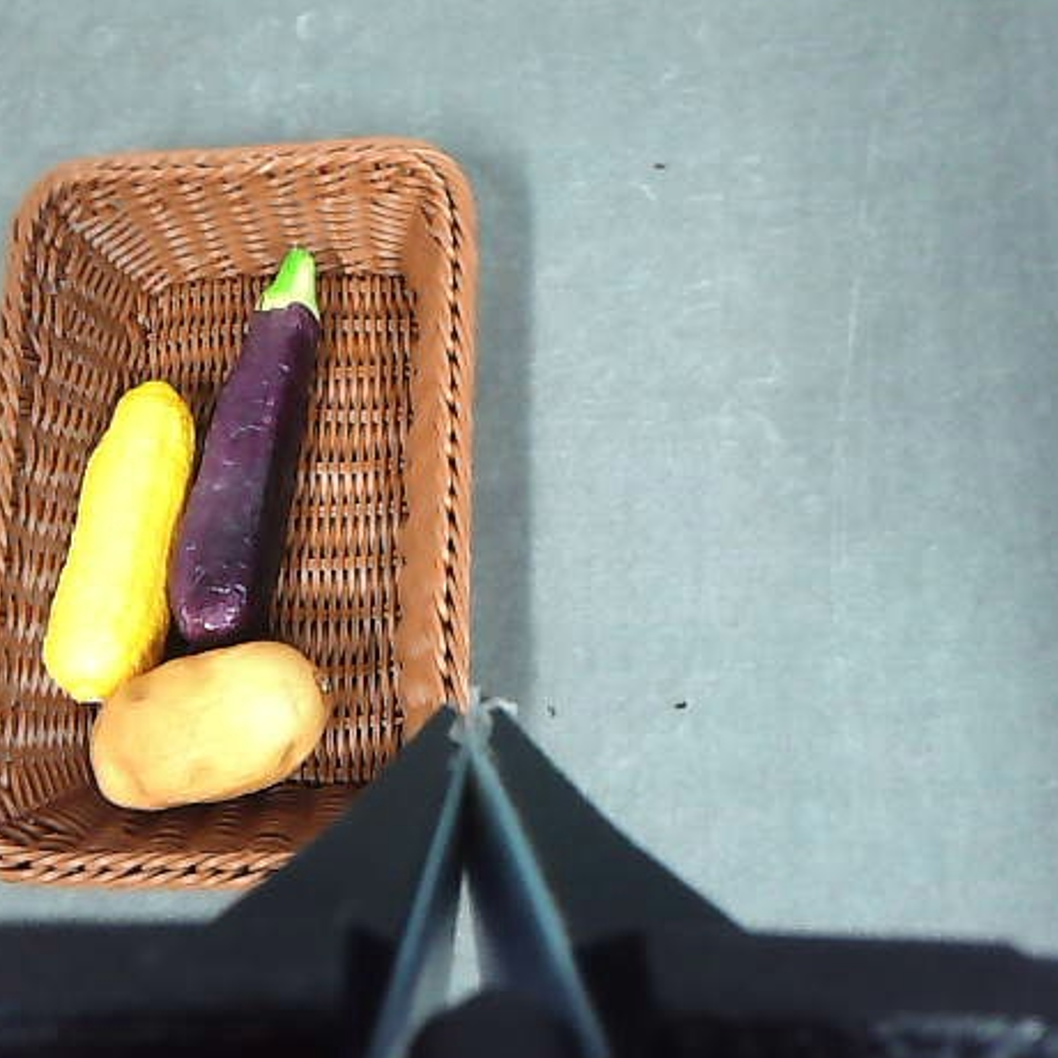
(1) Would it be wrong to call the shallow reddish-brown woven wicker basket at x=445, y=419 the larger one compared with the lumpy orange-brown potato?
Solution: No
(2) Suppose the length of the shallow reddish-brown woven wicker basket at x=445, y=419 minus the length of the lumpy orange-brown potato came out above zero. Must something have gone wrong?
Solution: No
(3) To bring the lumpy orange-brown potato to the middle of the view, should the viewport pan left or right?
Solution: Left
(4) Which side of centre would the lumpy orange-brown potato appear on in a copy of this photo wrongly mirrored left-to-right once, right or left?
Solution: Right
